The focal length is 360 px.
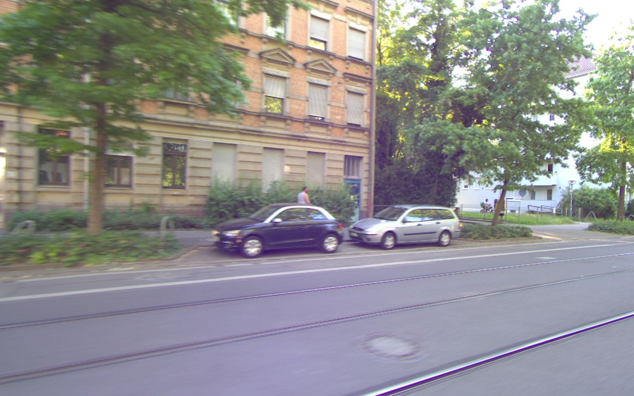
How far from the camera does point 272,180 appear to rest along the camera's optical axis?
16.2 metres

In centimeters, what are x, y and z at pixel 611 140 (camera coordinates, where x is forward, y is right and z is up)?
(2517, 2091, 393)

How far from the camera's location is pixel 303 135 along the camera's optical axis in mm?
18009

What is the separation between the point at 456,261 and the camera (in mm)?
8865

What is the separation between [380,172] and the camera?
23910 millimetres

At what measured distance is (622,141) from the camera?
22763mm

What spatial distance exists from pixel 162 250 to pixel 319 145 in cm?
1074

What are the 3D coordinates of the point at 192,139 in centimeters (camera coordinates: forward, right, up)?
(1555, -522, 238)

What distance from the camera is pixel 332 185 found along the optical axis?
18781 millimetres

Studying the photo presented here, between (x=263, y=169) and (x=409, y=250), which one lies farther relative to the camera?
(x=263, y=169)

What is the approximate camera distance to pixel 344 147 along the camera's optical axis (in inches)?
760

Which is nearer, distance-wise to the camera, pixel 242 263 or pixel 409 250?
pixel 242 263

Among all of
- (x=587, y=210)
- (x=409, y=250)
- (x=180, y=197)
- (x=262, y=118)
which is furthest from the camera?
(x=587, y=210)

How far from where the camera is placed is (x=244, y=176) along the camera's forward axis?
657 inches

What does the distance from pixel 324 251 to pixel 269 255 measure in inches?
70.0

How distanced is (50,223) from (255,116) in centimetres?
872

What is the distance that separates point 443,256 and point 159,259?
23.9 ft

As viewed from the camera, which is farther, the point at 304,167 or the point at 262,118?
the point at 304,167

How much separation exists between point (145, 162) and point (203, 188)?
246cm

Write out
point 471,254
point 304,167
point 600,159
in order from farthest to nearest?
point 600,159, point 304,167, point 471,254

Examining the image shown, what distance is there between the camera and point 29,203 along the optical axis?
12966mm

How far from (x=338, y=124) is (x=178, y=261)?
40.3 feet

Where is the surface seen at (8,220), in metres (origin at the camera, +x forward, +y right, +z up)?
(11.94, -9.81, -0.71)
